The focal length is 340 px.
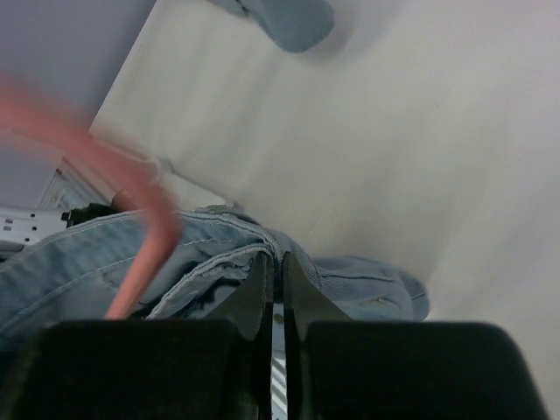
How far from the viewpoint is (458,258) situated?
414mm

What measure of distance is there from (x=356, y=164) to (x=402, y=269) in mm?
155

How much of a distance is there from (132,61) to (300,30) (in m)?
0.440

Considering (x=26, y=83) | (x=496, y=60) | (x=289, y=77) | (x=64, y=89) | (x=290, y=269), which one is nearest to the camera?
(x=290, y=269)

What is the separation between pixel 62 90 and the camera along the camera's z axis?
2.245ft

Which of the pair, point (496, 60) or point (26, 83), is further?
point (26, 83)

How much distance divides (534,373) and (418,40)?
432mm

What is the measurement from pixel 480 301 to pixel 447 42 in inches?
13.18

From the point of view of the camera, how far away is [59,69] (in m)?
0.658

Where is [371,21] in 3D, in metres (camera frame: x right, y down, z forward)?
(0.129, -0.282, 0.499)

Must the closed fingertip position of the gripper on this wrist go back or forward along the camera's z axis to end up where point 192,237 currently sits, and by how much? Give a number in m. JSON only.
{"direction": "forward", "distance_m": 0.021}

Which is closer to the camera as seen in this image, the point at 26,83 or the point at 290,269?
the point at 290,269

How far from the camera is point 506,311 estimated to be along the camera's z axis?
0.387 metres

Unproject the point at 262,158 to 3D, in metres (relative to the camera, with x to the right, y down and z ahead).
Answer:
(-0.034, -0.087, 0.545)

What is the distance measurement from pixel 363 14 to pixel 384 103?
0.148 m

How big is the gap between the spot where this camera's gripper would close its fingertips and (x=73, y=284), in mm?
139

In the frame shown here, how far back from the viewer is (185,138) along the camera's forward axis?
0.616 m

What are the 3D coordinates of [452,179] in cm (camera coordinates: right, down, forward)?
(21.2, -4.3, 42.7)

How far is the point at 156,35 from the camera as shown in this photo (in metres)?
0.684

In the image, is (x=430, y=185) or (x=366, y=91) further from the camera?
(x=366, y=91)

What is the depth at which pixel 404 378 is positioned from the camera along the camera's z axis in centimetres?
3.1

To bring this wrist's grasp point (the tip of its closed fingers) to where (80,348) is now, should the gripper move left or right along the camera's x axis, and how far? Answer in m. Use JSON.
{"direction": "left", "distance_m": 0.018}

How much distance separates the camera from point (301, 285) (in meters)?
0.102

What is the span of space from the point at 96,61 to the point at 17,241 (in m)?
0.433

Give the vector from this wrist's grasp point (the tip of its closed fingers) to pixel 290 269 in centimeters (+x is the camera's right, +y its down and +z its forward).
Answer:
(0.4, 0.0, -3.1)

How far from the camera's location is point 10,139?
660 mm

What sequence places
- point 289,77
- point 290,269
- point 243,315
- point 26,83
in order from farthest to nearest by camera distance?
point 26,83, point 289,77, point 290,269, point 243,315
